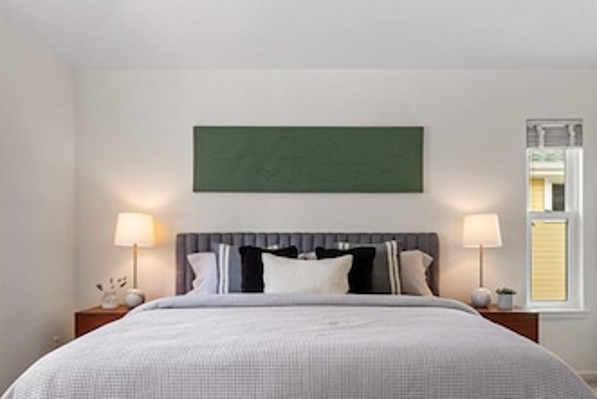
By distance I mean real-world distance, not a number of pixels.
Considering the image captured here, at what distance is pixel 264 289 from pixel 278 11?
173 centimetres

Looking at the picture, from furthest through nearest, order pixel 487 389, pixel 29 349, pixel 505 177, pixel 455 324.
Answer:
pixel 505 177
pixel 29 349
pixel 455 324
pixel 487 389

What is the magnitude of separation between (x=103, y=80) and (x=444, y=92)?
2543mm

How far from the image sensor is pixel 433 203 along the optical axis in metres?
3.65

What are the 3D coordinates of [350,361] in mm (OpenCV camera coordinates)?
(159, 490, 1413)

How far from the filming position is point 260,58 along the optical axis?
365 centimetres

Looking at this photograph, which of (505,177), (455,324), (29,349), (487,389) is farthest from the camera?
(505,177)

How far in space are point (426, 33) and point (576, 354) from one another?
2.56 m

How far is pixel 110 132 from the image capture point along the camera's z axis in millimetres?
3794

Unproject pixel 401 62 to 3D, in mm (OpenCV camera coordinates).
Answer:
(755, -969, 3651)

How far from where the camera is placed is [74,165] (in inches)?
148

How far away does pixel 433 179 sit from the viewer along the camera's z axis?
12.1ft

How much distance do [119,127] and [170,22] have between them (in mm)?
897

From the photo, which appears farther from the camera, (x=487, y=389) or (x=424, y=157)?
(x=424, y=157)

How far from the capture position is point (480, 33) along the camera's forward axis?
3.36m

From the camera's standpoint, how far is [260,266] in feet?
9.83

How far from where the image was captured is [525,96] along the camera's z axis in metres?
3.71

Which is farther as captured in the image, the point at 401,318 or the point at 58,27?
the point at 58,27

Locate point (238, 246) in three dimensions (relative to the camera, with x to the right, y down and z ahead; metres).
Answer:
(-0.41, 0.35, 3.45)

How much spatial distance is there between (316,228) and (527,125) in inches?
69.5

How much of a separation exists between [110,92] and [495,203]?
2.99 metres

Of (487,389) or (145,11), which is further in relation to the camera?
(145,11)

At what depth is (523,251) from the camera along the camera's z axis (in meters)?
3.60
